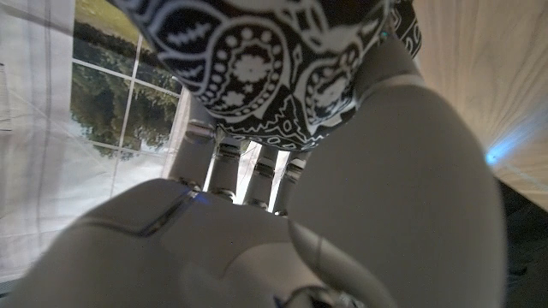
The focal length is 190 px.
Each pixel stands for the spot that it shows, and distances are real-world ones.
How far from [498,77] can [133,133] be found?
538 mm

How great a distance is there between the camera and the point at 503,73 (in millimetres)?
178

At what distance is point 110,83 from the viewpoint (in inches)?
12.96

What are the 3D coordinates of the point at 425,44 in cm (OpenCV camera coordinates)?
(17.4, -12.6, 22.4)

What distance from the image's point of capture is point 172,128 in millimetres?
405

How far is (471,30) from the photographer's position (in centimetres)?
16.1

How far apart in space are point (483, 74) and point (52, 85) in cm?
57.3

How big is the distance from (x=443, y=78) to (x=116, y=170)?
584 mm

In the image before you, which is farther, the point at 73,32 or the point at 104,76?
the point at 104,76

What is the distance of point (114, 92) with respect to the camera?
0.339 metres

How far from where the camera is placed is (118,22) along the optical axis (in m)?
0.292

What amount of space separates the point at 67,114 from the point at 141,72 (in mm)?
137

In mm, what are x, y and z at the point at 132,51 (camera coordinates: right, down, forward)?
(-243, -169, 319)

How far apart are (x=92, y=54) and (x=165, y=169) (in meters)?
0.222

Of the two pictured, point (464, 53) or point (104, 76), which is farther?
point (104, 76)

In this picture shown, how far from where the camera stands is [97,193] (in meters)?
0.390

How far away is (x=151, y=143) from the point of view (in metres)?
0.398

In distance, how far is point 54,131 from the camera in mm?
326

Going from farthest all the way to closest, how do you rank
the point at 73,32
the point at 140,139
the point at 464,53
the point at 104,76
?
the point at 140,139, the point at 104,76, the point at 73,32, the point at 464,53

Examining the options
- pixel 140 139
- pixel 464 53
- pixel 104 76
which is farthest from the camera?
pixel 140 139

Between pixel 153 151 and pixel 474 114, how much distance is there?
22.84 inches

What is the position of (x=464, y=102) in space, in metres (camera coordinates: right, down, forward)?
(0.279, -0.081, 0.284)

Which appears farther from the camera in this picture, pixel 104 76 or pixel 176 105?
pixel 176 105
